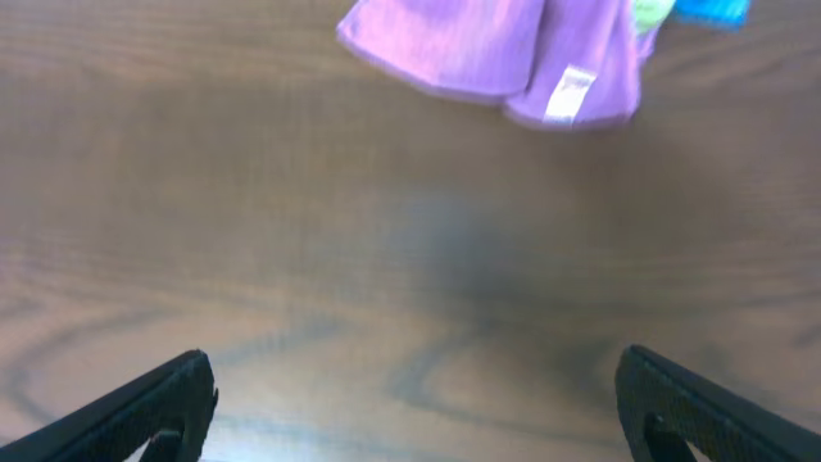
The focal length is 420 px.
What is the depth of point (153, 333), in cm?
25.3
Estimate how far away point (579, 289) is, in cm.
24.8
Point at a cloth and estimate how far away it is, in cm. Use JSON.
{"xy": [536, 57], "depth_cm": 28.6}
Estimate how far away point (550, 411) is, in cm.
22.6
